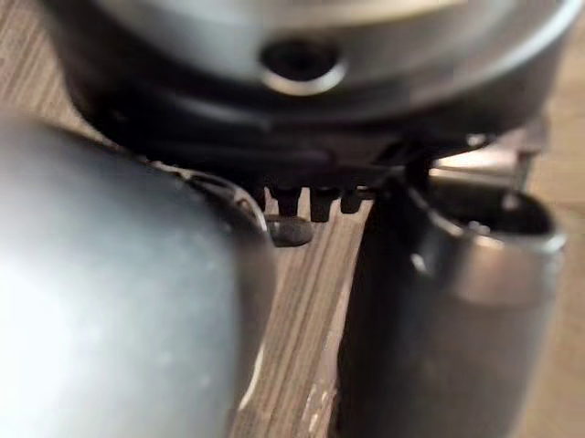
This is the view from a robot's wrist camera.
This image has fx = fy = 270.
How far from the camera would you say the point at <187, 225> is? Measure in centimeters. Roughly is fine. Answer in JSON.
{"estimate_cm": 6}
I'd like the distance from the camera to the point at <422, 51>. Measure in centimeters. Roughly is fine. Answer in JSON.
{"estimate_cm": 4}
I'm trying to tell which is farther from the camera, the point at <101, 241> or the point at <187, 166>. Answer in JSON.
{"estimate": "point at <187, 166>"}
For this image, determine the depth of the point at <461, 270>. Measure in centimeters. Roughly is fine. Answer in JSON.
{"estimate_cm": 4}
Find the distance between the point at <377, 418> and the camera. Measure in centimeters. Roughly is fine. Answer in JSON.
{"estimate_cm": 6}
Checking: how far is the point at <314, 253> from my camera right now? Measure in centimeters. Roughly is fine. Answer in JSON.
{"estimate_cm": 61}
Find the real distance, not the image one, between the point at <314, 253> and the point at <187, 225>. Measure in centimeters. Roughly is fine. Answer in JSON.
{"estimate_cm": 55}
